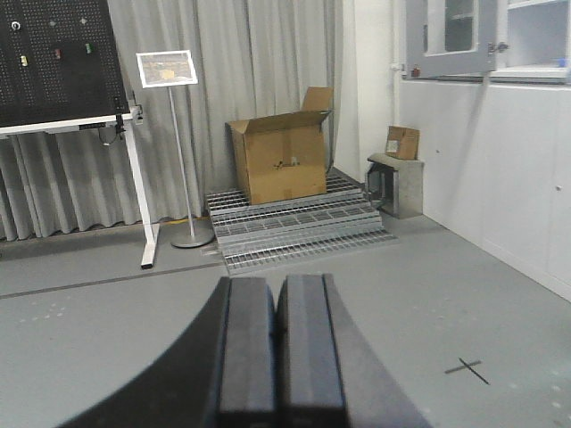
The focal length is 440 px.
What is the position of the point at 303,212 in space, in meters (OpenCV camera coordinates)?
(0.165, 0.110, 2.618)

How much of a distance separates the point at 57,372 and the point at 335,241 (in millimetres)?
1496

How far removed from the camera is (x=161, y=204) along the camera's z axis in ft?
10.145

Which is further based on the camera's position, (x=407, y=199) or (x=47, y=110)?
(x=407, y=199)

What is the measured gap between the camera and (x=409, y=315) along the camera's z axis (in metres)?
1.794

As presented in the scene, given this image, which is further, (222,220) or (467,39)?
(222,220)

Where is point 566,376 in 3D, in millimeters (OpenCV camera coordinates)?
(917, 577, 1396)

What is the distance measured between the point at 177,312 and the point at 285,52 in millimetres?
1923

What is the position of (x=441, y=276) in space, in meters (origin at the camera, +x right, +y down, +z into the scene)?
(0.772, 0.388, 2.075)

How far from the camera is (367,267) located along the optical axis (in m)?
2.228

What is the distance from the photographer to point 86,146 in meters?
2.849

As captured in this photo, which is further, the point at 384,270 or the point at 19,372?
the point at 384,270

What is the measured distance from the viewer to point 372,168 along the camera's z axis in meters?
2.863

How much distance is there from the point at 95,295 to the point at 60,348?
416mm

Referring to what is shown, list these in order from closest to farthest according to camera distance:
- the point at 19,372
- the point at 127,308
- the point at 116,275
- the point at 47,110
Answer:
the point at 19,372
the point at 127,308
the point at 47,110
the point at 116,275

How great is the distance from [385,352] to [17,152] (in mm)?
2480

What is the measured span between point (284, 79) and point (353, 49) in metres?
0.515

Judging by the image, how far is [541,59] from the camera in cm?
194.5

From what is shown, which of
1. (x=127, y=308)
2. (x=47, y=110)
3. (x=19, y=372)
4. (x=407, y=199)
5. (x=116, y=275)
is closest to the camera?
(x=19, y=372)

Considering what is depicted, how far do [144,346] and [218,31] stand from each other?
2.057m

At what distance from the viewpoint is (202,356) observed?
0.083 meters

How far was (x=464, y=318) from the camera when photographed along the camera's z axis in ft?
5.716

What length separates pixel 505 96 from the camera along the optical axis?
198.2cm
